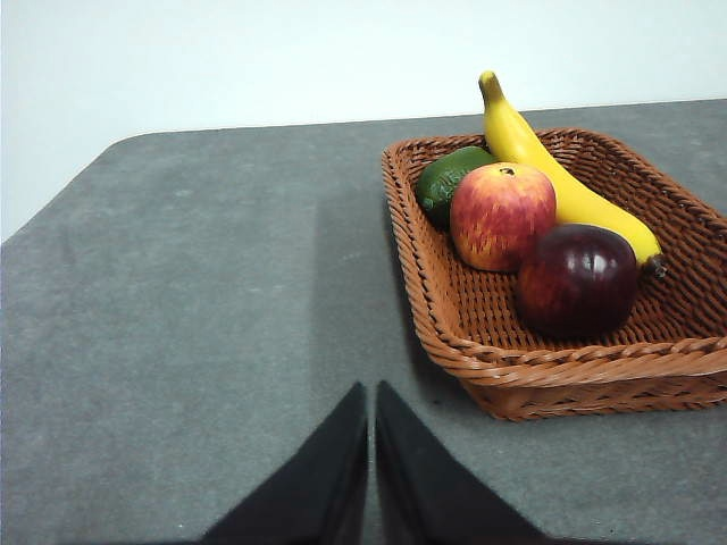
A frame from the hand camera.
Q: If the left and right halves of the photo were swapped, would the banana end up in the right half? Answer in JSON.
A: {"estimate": "no"}
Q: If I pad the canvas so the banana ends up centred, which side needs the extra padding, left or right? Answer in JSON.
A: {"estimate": "right"}
